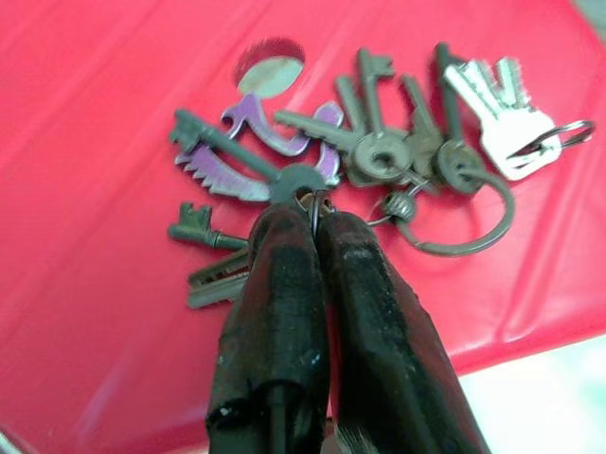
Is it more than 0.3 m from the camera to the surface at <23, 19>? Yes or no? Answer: No.
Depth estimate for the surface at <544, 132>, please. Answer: The surface at <544, 132> sits about 0.123 m away.
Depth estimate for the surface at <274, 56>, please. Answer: Around 0.163 m.
